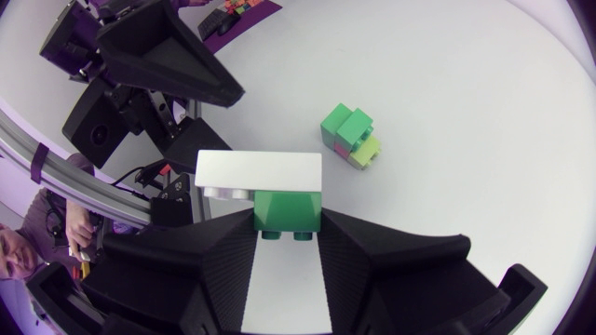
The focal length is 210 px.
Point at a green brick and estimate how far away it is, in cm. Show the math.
Pixel: (290, 207)
Endpoints: (286, 231), (287, 191)
Span in the image = sqrt((287 - 286)^2 + (231 - 191)^2) = 40 px
True span ≈ 1.9 cm
Distance = focal length * true span / span in the image = 210 * 1.9 / 40 = 10.0 cm
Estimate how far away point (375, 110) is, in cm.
25.5
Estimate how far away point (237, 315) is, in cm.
6.4
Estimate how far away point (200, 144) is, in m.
0.162
